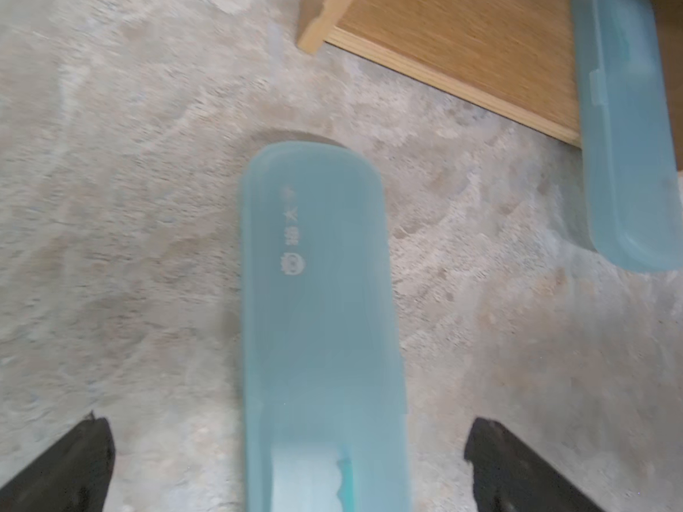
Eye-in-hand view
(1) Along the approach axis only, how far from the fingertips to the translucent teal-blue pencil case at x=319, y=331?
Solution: Roughly 3.1 in.
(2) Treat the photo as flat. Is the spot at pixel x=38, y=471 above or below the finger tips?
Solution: The spot at pixel x=38, y=471 appears below the finger tips in the photo.
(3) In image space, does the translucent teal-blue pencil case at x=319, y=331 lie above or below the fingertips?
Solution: The translucent teal-blue pencil case at x=319, y=331 appears above the fingertips in the picture.
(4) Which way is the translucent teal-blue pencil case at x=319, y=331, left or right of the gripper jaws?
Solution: Confirmed: right.
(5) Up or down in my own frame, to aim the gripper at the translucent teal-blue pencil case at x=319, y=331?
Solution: It's down in the gripper's frame.
